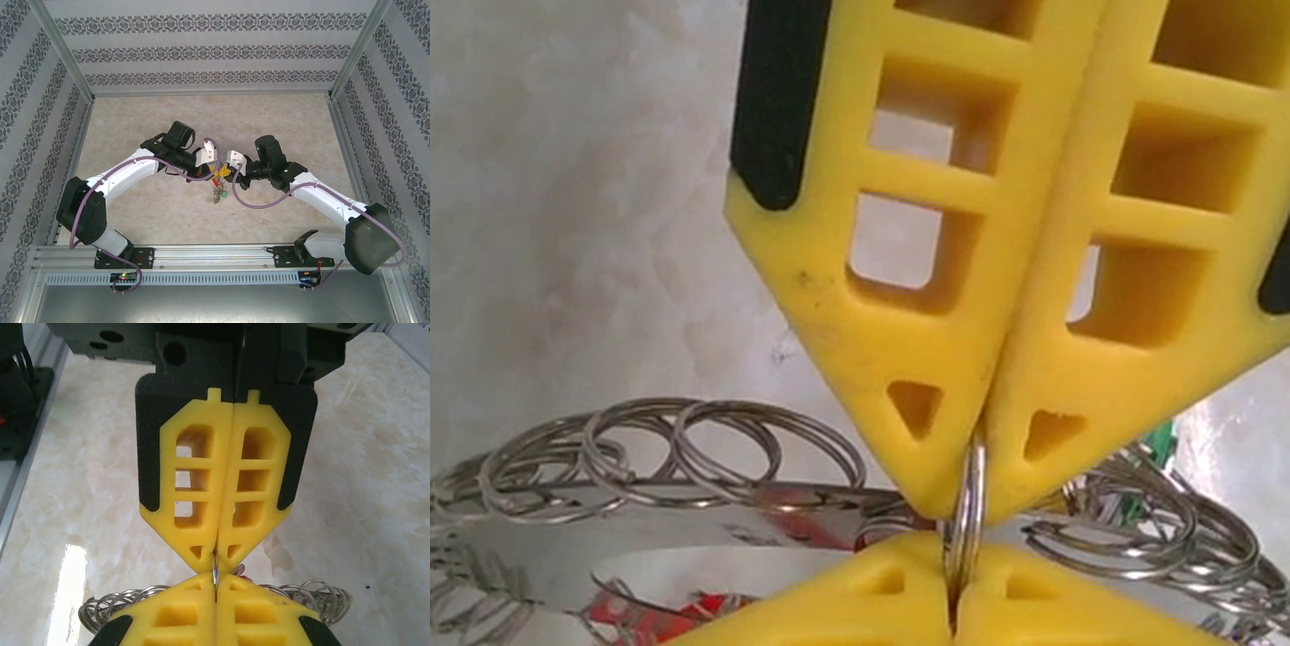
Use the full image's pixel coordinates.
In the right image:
| point (705, 197) depth value | 11.7 inches. |
| point (777, 168) z-depth | 2.8 inches. |
| Euclidean point (930, 415)–point (1011, 467) | 0.3 inches. |
| distance between point (902, 99) and point (518, 124) | 10.3 inches. |
